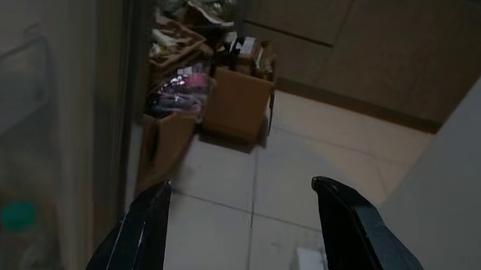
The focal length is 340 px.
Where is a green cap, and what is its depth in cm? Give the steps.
Pixel: (18, 214)
Opposite edges: (0, 216), (35, 216)
Span in pixels = 35 - 0 = 35 px
True span ≈ 3.2 cm
Distance = focal length * true span / span in pixels = 340 * 3.2 / 35 = 31.1 cm
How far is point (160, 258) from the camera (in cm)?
9.3
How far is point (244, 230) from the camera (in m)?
0.975
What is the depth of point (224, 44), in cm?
110.3
